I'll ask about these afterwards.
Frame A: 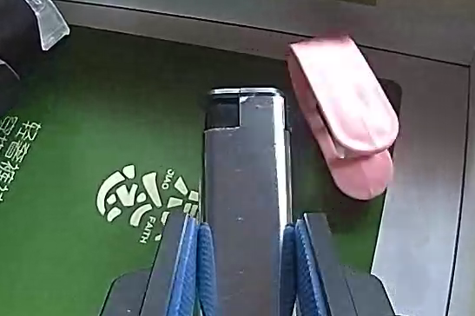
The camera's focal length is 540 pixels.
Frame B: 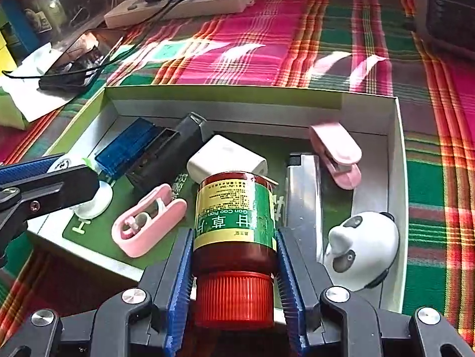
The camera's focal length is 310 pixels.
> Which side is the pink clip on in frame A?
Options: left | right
right
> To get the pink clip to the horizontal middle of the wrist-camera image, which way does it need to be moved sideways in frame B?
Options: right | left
right
